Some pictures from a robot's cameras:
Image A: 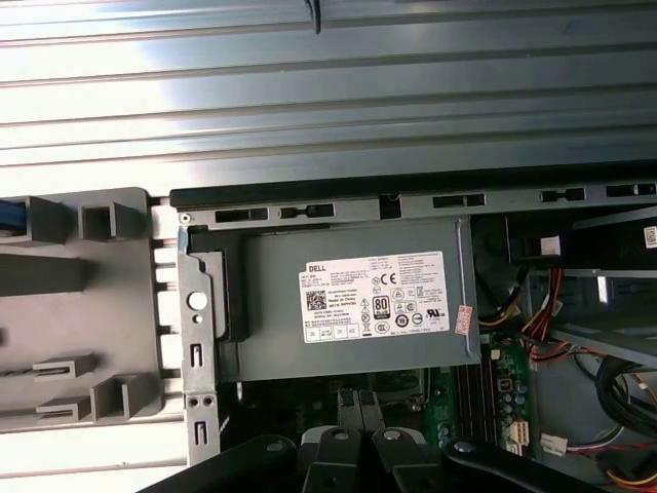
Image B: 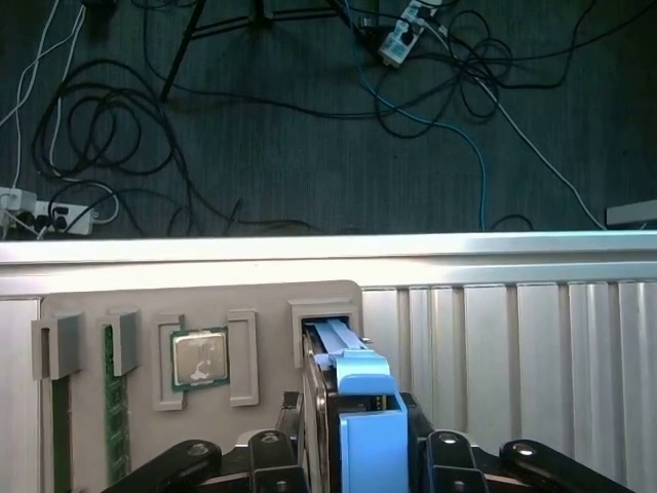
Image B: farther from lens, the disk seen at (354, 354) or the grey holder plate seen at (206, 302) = grey holder plate
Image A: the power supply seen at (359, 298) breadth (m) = 0.078
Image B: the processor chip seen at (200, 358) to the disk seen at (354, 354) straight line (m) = 0.150
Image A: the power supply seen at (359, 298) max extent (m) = 0.118
